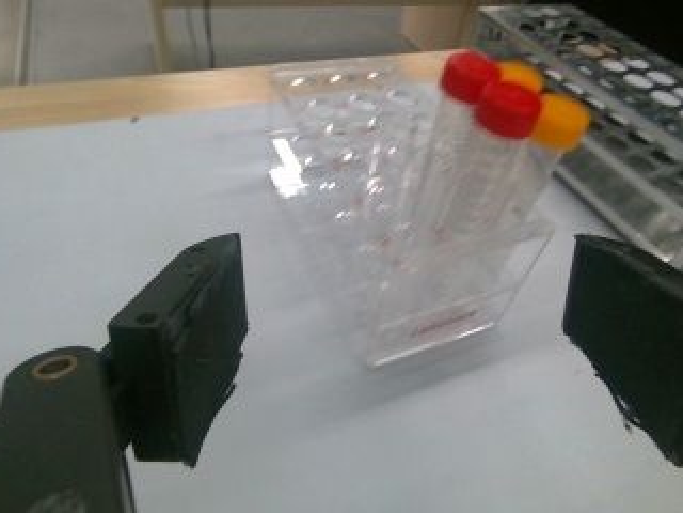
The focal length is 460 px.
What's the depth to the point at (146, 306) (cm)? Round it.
7
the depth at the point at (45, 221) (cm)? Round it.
26
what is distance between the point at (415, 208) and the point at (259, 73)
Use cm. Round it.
31
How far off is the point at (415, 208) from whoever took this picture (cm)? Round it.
19
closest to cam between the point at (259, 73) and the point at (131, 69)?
point at (259, 73)
